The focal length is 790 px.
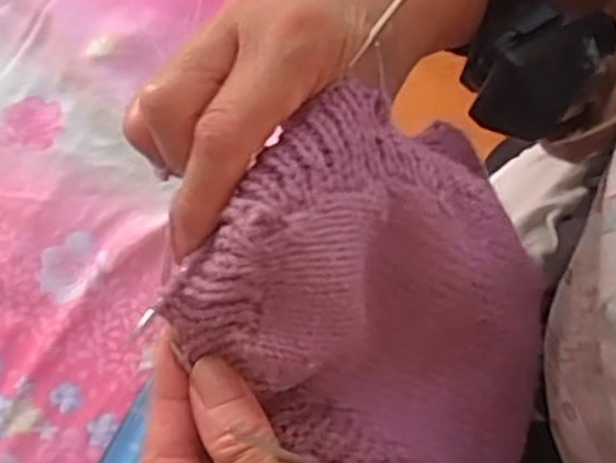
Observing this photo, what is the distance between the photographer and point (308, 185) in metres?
0.236

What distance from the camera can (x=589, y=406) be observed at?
317 millimetres

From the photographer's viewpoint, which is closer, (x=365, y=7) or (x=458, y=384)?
(x=365, y=7)

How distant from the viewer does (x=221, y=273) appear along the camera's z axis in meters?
0.232

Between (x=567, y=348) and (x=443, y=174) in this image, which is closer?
(x=443, y=174)

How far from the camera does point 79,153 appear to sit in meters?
0.779

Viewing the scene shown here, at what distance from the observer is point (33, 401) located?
722mm

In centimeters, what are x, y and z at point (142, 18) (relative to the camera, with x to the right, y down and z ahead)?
(-17.3, -22.3, 81.5)

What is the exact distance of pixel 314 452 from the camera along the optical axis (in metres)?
0.257

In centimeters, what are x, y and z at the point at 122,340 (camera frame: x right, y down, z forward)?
(-17.8, 10.5, 74.6)

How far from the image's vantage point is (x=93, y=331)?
2.441ft

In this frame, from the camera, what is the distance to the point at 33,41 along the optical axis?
80.3 centimetres

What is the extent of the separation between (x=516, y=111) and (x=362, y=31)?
97 millimetres

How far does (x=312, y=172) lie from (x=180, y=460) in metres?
0.096

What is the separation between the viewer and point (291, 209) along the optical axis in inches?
9.07

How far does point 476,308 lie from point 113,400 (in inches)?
20.30

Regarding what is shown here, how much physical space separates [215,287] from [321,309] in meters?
0.032

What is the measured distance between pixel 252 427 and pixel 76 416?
1.779ft

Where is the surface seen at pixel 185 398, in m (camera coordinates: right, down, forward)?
(-0.039, 0.052, 0.245)

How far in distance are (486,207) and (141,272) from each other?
526 mm
